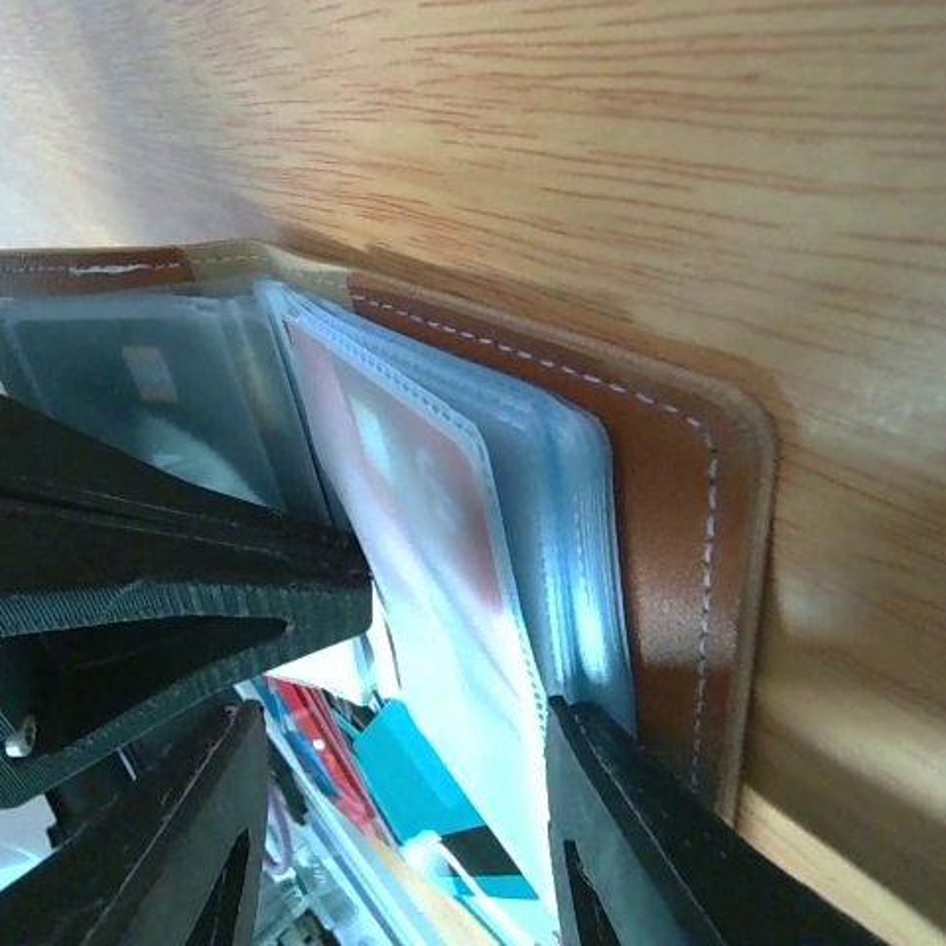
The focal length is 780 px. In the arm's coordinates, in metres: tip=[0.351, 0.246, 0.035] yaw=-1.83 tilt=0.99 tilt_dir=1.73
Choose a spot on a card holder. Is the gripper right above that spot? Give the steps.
Card holder: at (694, 444)
Going straight down, the gripper lands at: (497, 680)
Gap right in the picture ~ 0.011 m
Gap up in the picture ~ 0.046 m
Picture right, in the arm's axes = (cos(yaw), sin(yaw)) = (cos(-1.83), sin(-1.83)) = (-0.256, -0.967)
Picture up, in the arm's axes = (-sin(yaw), cos(yaw)) = (0.967, -0.256)
Move = gap right * picture right + gap up * picture up = 0.011 * (-0.256, -0.967) + 0.046 * (0.967, -0.256) = (0.042, -0.022) m
New position = tip + move = (0.351, 0.246) + (0.042, -0.022) = (0.393, 0.224) m
Length of the move = sqrt(0.042**2 + (-0.022)**2) = 0.047 m
Lined up (within 0.02 m)? 0.047 >= 0.02, so no
